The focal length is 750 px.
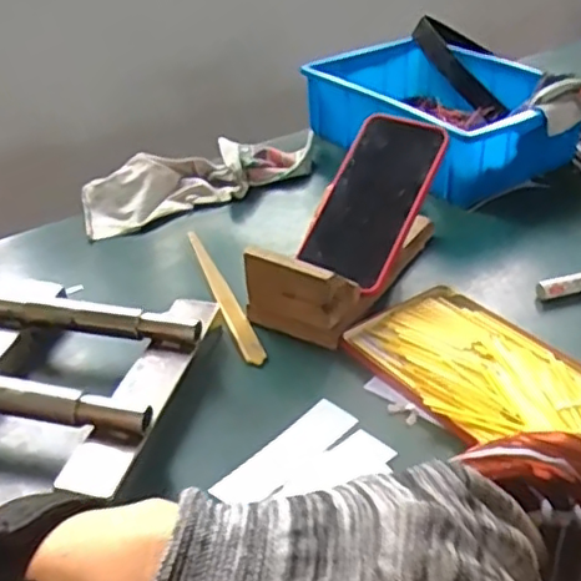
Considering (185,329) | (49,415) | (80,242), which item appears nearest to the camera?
(49,415)

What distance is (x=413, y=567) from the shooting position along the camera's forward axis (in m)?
0.212

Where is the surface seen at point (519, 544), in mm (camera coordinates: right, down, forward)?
(76, 84, 251)

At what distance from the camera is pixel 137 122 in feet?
4.303

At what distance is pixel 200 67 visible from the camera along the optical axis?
51.44 inches

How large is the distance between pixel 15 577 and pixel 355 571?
10.3cm

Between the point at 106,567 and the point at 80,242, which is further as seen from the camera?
the point at 80,242

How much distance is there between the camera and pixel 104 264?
700 mm

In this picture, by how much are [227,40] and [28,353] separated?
874 millimetres

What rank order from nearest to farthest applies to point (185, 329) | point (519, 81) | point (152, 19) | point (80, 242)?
point (185, 329)
point (80, 242)
point (519, 81)
point (152, 19)

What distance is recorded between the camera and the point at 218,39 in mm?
1303

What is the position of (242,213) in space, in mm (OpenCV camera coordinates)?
(-50, -80, 779)

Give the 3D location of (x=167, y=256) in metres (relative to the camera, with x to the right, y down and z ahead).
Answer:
(-0.115, -0.032, 0.701)

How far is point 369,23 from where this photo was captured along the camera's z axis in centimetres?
140.0

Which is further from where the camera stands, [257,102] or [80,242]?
[257,102]

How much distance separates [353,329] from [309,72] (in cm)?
39.5

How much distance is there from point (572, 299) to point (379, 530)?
453mm

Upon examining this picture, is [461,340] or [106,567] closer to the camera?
[106,567]

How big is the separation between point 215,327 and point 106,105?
849mm

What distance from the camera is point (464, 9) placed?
1.513 m

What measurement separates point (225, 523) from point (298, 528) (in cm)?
2.3

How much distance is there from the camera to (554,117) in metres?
0.753

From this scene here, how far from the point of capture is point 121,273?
2.266ft
